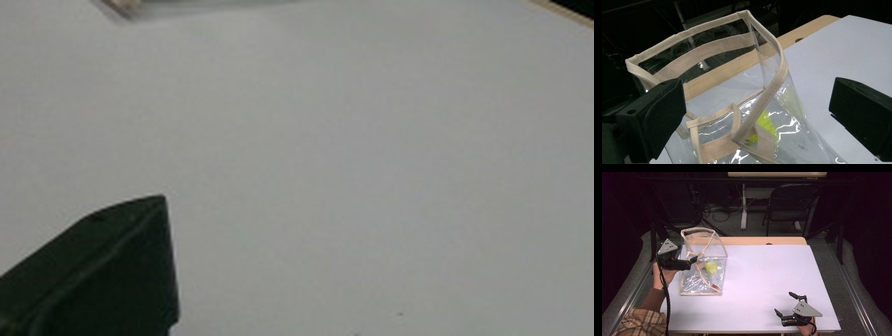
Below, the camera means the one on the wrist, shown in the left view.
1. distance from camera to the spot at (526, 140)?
27.4 centimetres
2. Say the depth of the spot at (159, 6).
35.9 centimetres
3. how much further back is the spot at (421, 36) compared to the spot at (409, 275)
18.3 centimetres
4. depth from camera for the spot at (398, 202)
22.4 centimetres
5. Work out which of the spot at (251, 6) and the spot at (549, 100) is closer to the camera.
the spot at (549, 100)
